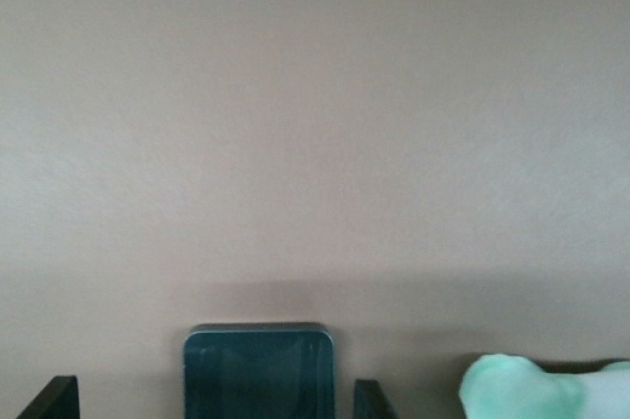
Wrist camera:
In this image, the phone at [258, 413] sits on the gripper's right.
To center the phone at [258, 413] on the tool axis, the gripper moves 0.6 inches right and 1.6 inches down.
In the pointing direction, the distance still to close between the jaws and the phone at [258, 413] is 2.2 inches.
